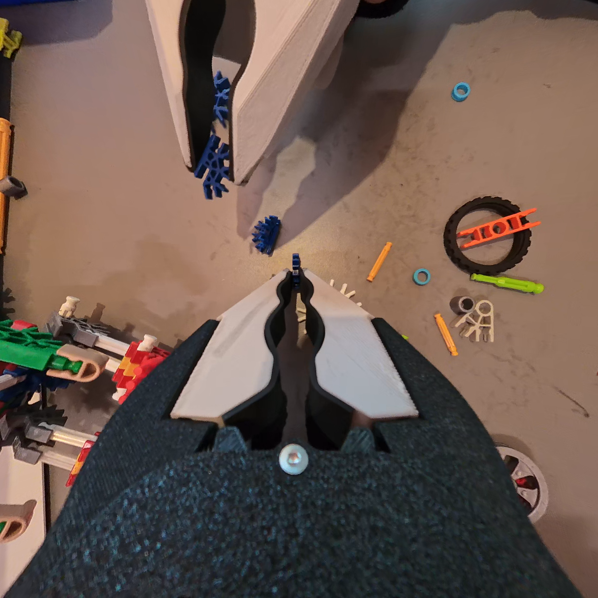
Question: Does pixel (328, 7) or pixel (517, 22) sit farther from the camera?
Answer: Pixel (517, 22).

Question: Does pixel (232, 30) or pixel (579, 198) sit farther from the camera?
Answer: Pixel (579, 198).

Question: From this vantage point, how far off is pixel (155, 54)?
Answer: 6.4 in.

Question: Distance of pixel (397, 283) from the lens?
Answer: 5.9 in.

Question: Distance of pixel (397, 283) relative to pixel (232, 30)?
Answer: 5.5 in.

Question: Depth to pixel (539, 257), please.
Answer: 5.8 in.

